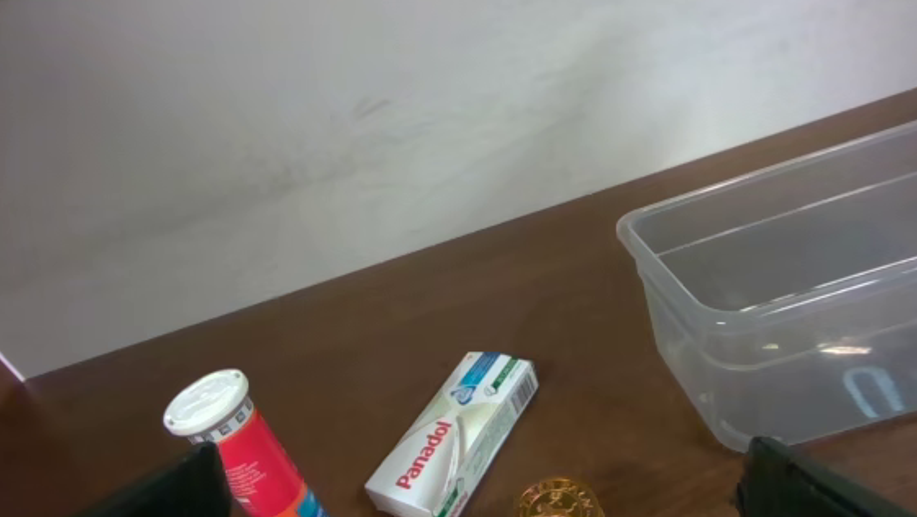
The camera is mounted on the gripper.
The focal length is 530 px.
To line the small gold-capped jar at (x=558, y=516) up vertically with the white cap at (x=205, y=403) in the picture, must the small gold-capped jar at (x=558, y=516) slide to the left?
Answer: yes
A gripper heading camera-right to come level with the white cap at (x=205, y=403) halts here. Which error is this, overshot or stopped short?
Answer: overshot
